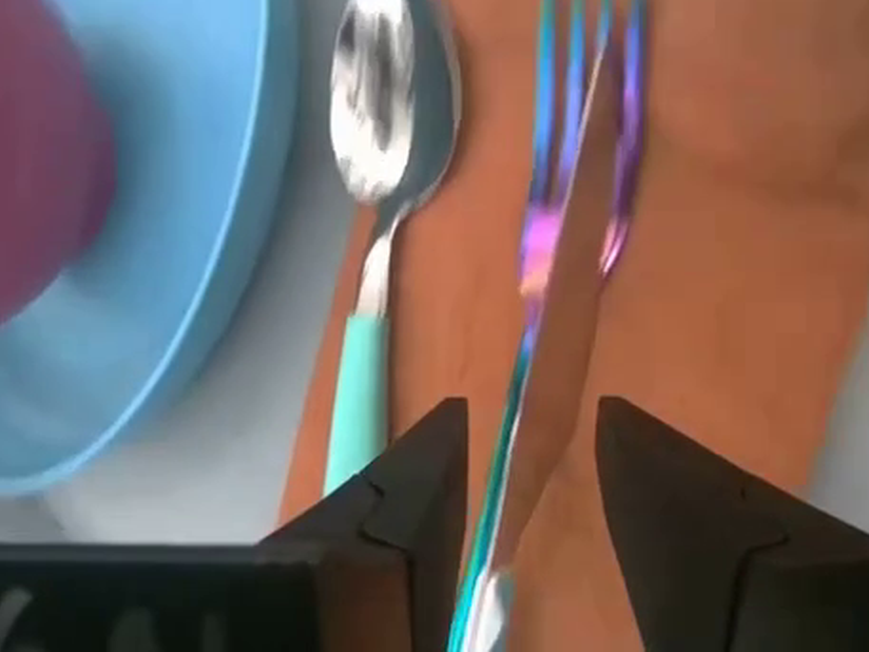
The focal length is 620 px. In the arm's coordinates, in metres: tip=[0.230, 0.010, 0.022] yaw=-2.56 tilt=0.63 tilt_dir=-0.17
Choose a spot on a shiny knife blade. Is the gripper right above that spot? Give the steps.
Shiny knife blade: at (552, 329)
Where the gripper would land: (585, 405)
Error right in the image ≈ -0.006 m
Error up in the image ≈ 0.016 m
Image right, in the arm's axes = (cos(yaw), sin(yaw)) = (cos(-2.56), sin(-2.56)) = (-0.836, -0.549)
Image up, in the arm's axes = (-sin(yaw), cos(yaw)) = (0.549, -0.836)
Move = error right × image right + error up × image up = -0.006 × (-0.836, -0.549) + 0.016 × (0.549, -0.836) = (0.014, -0.010) m
Target = tip + move = (0.230, 0.010) + (0.014, -0.010) = (0.244, 0.000) m
Length of the move = √(0.014² + (-0.010)²) = 0.017 m
Lined up (within 0.02 m)? 0.017 < 0.02, so yes
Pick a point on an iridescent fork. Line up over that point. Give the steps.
Iridescent fork: at (577, 56)
Where the gripper would land: (585, 405)
Error right in the image ≈ 0.000 m
Error up in the image ≈ 0.077 m
Image right, in the arm's axes = (cos(yaw), sin(yaw)) = (cos(-2.56), sin(-2.56)) = (-0.836, -0.549)
Image up, in the arm's axes = (-sin(yaw), cos(yaw)) = (0.549, -0.836)
Move = error right × image right + error up × image up = 0.000 × (-0.836, -0.549) + 0.077 × (0.549, -0.836) = (0.042, -0.064) m
Target = tip + move = (0.230, 0.010) + (0.042, -0.064) = (0.272, -0.054) m
Length of the move = √(0.042² + (-0.064)²) = 0.077 m
Lined up before the move (within 0.02 m)? 0.077 ≥ 0.02, so no
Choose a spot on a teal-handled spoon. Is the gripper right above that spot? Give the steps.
Teal-handled spoon: at (381, 139)
Where the gripper would land: (585, 405)
Error right in the image ≈ -0.049 m
Error up in the image ≈ 0.064 m
Image right, in the arm's axes = (cos(yaw), sin(yaw)) = (cos(-2.56), sin(-2.56)) = (-0.836, -0.549)
Image up, in the arm's axes = (-sin(yaw), cos(yaw)) = (0.549, -0.836)
Move = error right × image right + error up × image up = -0.049 × (-0.836, -0.549) + 0.064 × (0.549, -0.836) = (0.076, -0.027) m
Target = tip + move = (0.230, 0.010) + (0.076, -0.027) = (0.306, -0.017) m
Length of the move = √(0.076² + (-0.027)²) = 0.081 m
Lined up (within 0.02 m)? 0.081 ≥ 0.02, so no
